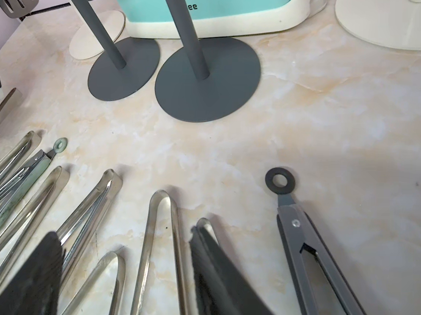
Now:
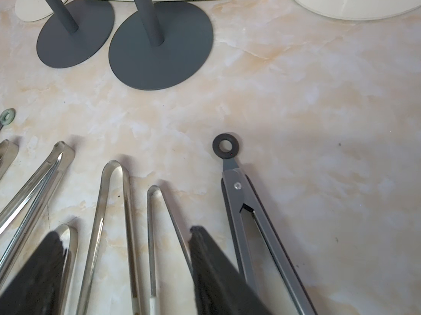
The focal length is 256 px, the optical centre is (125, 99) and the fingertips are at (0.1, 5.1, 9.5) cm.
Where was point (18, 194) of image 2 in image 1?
[68, 219]
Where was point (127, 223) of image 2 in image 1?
[176, 257]
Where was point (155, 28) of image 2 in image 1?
[201, 62]
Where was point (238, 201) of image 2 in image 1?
[298, 241]
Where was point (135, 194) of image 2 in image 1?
[184, 226]
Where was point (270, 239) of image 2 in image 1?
[338, 286]
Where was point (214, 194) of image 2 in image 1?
[270, 231]
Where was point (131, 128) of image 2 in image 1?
[178, 159]
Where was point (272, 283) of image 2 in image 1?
out of view
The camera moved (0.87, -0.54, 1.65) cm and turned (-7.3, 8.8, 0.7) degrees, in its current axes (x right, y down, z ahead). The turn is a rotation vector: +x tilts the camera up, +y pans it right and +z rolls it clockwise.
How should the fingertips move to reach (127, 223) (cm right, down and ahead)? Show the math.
In image 1: (176, 257)
Lens distortion: small, but non-square pixels can throw off triangulation
Depth ≈ 23.7 cm
Right of the camera ≈ 0.2 cm
Down from the camera ≈ 10.8 cm
Offset = (right, down, depth) - fingertips = (0.2, 10.8, 23.7) - (0.1, 5.1, 9.5) = (0.1, 5.7, 14.2) cm
Between the fingers? no
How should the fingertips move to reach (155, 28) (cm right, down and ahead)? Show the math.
In image 1: (201, 62)
Lens distortion: small
With the camera's turn undone = (201, 62) rotated by (7.3, -8.8, -0.7) degrees = (161, 29)
Shift in x = 161 - 155 = 6 px, too small to triangulate
Depth ≈ 31.3 cm
Right of the camera ≈ 3.7 cm
Down from the camera ≈ -8.1 cm
Offset = (right, down, depth) - fingertips = (3.7, -8.1, 31.3) - (0.1, 5.1, 9.5) = (3.6, -13.2, 21.8) cm
Between the fingers? no
